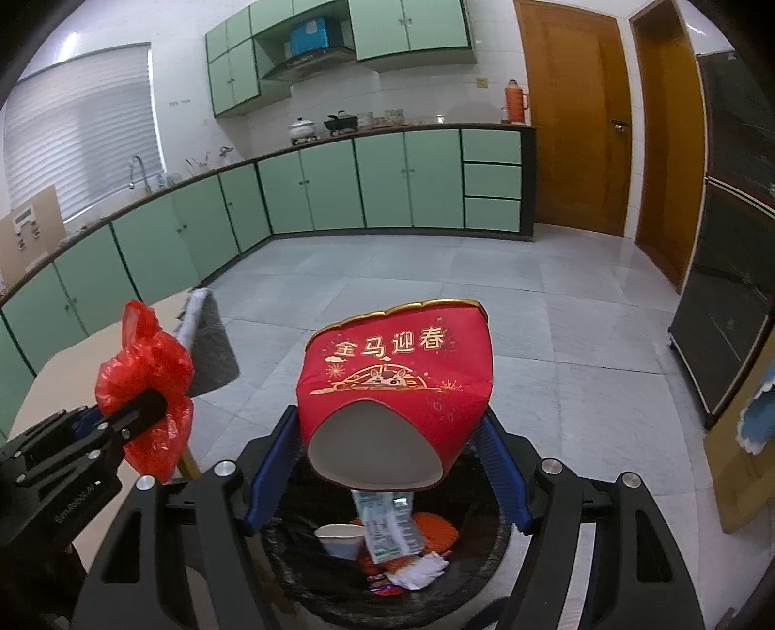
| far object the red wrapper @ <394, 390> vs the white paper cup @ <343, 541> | the white paper cup |
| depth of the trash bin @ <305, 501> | 0.409 m |
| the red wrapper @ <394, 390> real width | 0.071 m |
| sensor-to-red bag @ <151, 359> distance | 0.127 m |
